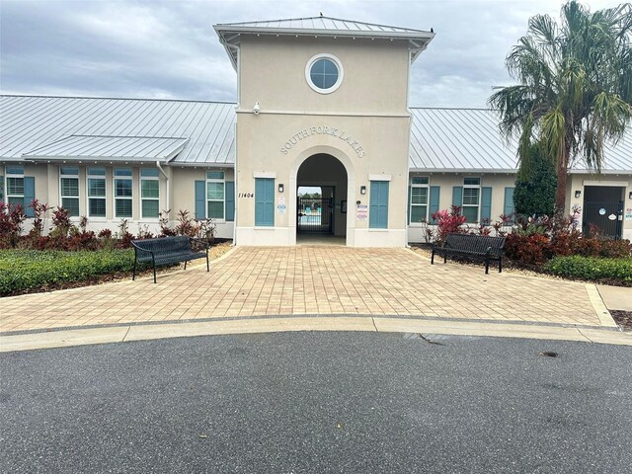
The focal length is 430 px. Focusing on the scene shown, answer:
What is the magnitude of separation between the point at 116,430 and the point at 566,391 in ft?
13.3

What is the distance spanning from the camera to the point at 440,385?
13.9 feet

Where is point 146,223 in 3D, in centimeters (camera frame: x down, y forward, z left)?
(-53, 1725, 675)

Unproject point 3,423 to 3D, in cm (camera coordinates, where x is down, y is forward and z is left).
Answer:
(147, 341, 246)

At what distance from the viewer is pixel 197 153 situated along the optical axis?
1795cm

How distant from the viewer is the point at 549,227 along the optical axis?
1293 cm

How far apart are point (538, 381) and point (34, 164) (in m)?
19.7

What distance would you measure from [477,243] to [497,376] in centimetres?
744

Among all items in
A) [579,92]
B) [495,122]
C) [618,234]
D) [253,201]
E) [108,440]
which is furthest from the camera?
[495,122]

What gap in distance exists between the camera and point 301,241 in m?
17.4

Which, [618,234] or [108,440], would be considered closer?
[108,440]

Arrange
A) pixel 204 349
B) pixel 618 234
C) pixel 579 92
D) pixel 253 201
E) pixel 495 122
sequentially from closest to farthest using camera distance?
pixel 204 349, pixel 579 92, pixel 253 201, pixel 618 234, pixel 495 122

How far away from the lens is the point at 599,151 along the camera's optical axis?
12828 mm

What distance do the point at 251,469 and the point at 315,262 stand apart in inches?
359

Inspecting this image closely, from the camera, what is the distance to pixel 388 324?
6199 millimetres

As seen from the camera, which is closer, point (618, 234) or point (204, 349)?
point (204, 349)

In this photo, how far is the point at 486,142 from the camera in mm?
20203

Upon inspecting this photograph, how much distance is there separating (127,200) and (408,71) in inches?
468

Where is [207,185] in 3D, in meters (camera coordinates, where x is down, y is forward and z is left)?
(-2.13, 17.81, 4.45)

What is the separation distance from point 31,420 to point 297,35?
14.4 meters

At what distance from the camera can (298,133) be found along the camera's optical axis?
15617mm

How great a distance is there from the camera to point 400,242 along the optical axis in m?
16.0

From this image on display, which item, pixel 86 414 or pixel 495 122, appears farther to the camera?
pixel 495 122
